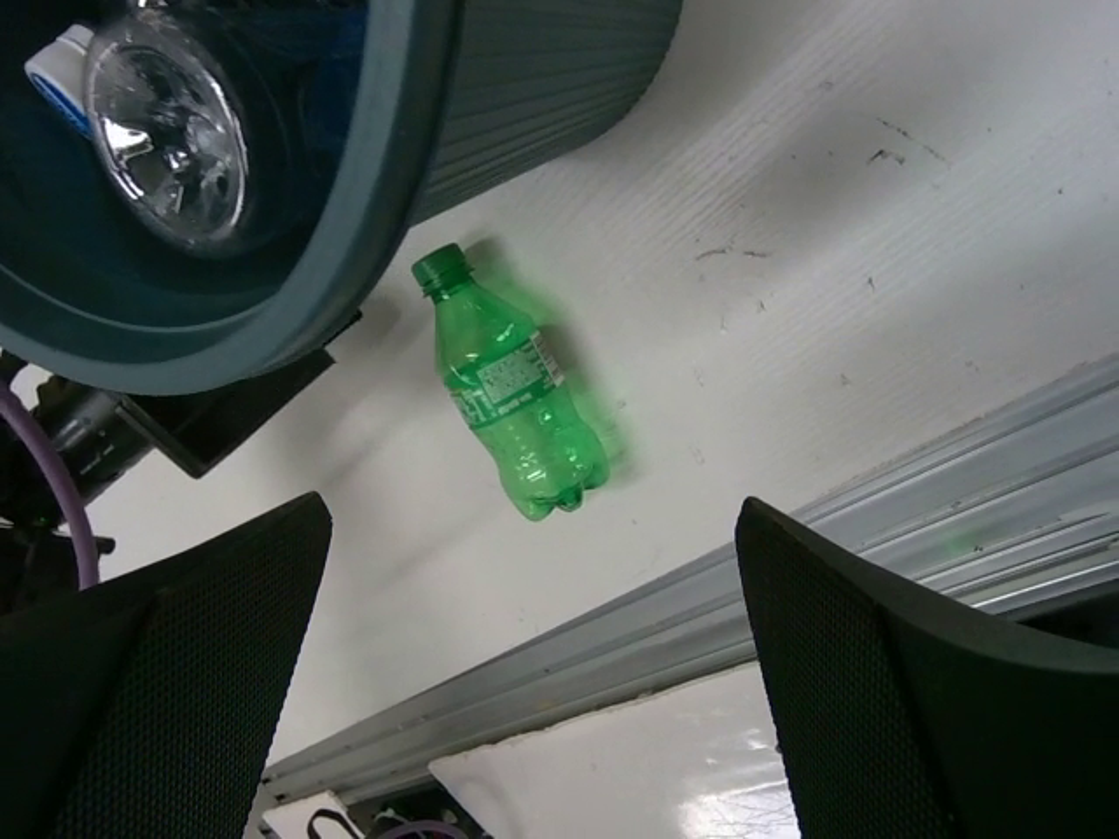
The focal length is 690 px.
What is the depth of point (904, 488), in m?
0.357
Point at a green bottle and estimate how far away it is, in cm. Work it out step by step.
Location: (499, 371)
Edge pixels: (434, 251), (574, 507)
Size in pixels = sqrt((574 - 434)**2 + (507 - 251)**2) = 292 px
Real size ~ 16.6 cm
Distance = focal length * real size / size in pixels = 690 * 16.6 / 292 = 39.2 cm
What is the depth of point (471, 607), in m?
0.542
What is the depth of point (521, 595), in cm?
51.2
